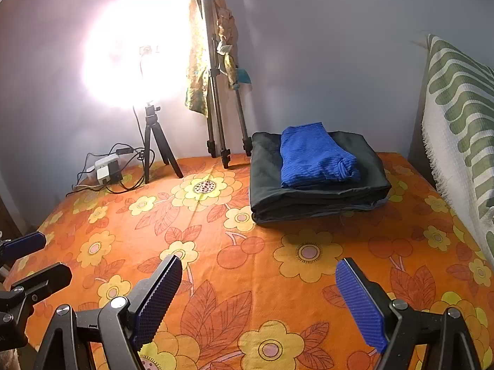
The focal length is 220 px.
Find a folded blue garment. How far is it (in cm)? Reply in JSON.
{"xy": [317, 161], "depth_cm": 35.8}
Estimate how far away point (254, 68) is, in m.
0.486
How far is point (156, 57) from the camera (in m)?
0.447
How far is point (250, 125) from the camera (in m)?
0.583
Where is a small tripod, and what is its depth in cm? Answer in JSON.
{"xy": [162, 141], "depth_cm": 50.1}
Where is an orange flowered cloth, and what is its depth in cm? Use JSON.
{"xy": [256, 277], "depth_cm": 28.7}
